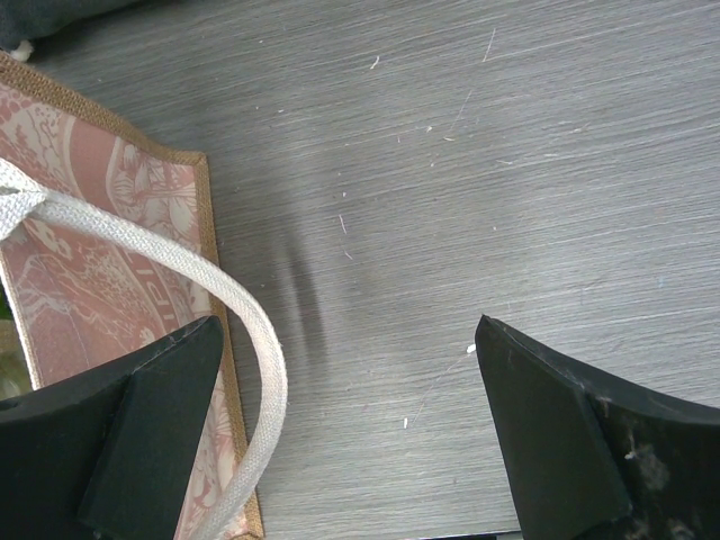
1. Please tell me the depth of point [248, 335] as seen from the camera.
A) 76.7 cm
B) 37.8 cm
B) 37.8 cm
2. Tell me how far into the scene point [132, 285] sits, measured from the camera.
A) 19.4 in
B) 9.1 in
B) 9.1 in
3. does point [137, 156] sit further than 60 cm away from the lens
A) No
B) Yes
A) No
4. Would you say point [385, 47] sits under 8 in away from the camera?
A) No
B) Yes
A) No
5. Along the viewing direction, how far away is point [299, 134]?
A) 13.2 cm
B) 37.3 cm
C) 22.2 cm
B) 37.3 cm
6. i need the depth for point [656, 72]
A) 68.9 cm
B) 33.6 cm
B) 33.6 cm
